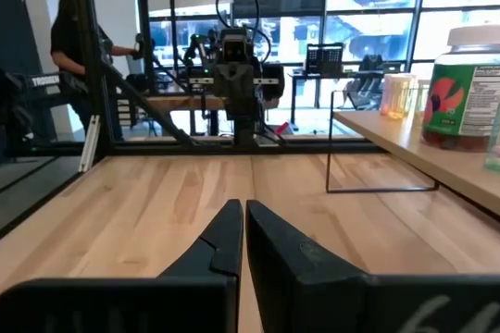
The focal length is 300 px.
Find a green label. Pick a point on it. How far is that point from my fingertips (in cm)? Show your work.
Where the fingertips would meet: at (249, 214), depth ≈ 10.9 cm
Green label: at (466, 84), depth ≈ 27.1 cm
Ahead = object depth − fingertip depth = 27.1 − 10.9 = 16.2 cm
Right of the fingertips ≈ 21.4 cm
Down from the fingertips ≈ -9.0 cm
Total distance = √(ahead² + right² + down²) = √(16.2² + 21.4² + (-9.0)²) = 28.3 cm
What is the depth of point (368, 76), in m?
4.36
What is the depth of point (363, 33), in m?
4.33
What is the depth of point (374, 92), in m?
4.46
